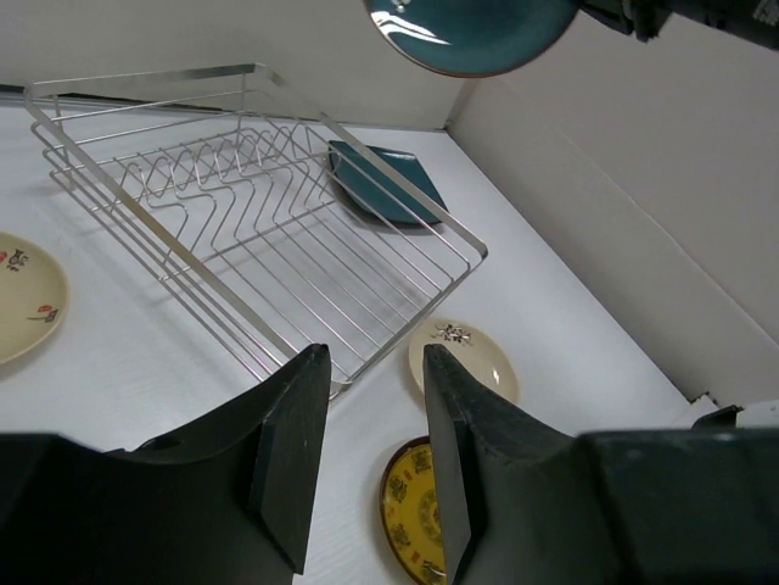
<question>In 3D, how far are the fingertips from the gold plate seen at 408,511 in cm?</question>
<answer>32.7</answer>
<question>How far must the end effector move forward until its tips are level with the lifted teal plate seen at 468,23 in cm?</question>
<answer>35.7</answer>
<question>Camera view: the lifted teal plate seen at 468,23 left or right of the gripper?</question>
<answer>right</answer>
